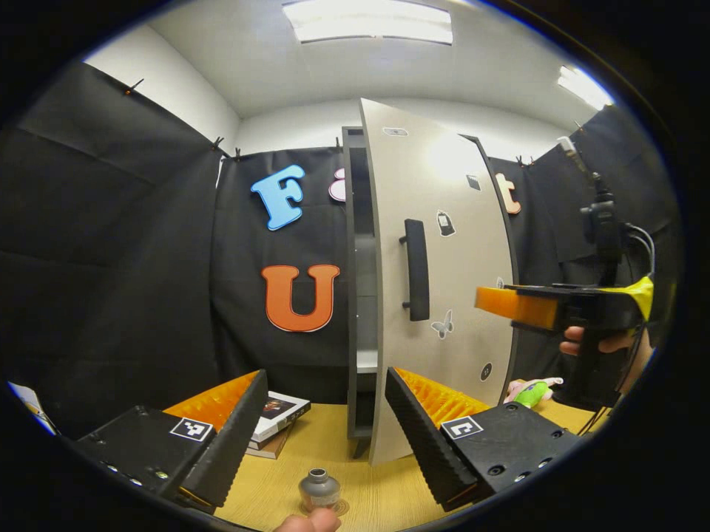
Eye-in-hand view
How far are point [308, 389] and point [236, 154] from each other? (Unit: cm) A rough figure will do. Just the number. 141
What is the distance between the camera and point [308, 389]? (Unit: cm) A rough figure will do. Just the number. 80
So how far away from us is point [180, 213] in this picture? (Unit: cm) A rough figure will do. Just the number. 74
Which is farther away in this picture, point [282, 332] or point [306, 230]? point [306, 230]
how far between point [282, 332] and point [180, 213]
(Unit: cm) A rough figure will do. Just the number. 69
Which of point [236, 154] and point [200, 239] is at the front, depth-wise? point [200, 239]
I'd like the distance from the camera to point [325, 339]. (Unit: cm) A rough figure will do. Just the number. 83
What is the direct line distance between point [306, 230] and point [325, 339]? (Unit: cm) A rough figure will do. Just the number. 51
